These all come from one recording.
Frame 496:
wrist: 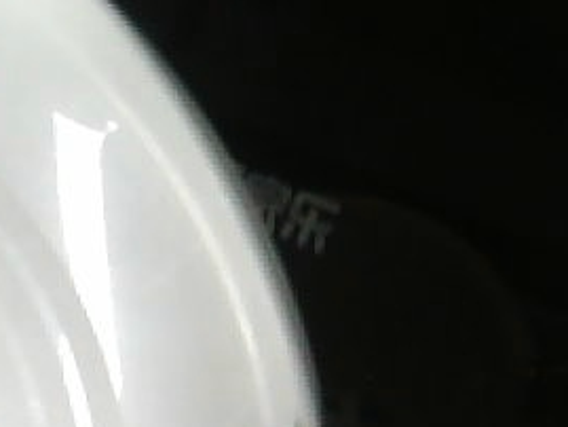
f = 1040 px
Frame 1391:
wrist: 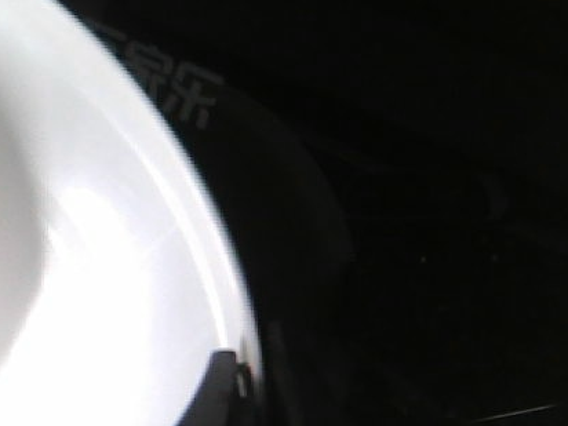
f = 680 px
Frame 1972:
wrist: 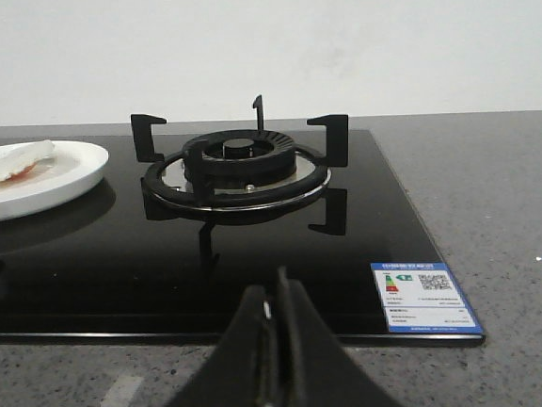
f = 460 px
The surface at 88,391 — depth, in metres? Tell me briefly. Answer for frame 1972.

Roughly 0.219 meters from the viewpoint.

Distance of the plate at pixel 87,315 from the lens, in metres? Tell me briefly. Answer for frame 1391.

Roughly 0.137 meters.

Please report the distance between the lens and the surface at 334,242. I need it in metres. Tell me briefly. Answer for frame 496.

0.287 meters from the camera.

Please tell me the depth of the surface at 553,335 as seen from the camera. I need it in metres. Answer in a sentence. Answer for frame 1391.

I'd estimate 0.169 meters.

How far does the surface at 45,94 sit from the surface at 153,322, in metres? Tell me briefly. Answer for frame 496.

Straight line: 0.030 meters.

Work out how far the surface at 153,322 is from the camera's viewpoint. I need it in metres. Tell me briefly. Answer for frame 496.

Roughly 0.126 meters.

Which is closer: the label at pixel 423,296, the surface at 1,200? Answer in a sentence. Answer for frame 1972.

The label at pixel 423,296 is in front.

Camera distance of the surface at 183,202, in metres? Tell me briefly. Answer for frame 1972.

About 0.393 meters from the camera.

